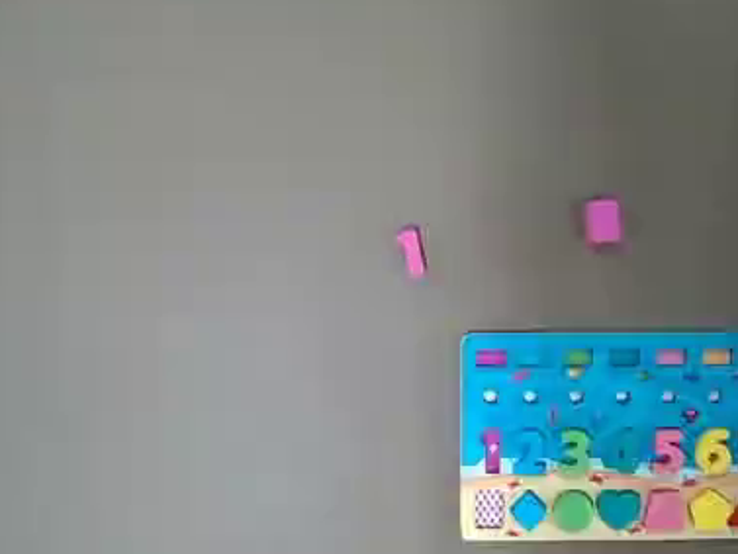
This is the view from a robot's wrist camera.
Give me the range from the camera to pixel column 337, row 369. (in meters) 0.63 m.
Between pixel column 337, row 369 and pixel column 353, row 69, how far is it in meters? Roughly 0.24 m in a straight line.
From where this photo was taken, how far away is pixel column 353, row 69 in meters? It's roughly 0.61 m from the lens.
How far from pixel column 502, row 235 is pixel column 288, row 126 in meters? About 0.19 m, straight-line.
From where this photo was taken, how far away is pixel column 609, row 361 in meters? The depth is 0.61 m.
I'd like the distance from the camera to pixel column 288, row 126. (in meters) Its depth is about 0.62 m.
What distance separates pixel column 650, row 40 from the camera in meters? The depth is 0.60 m.
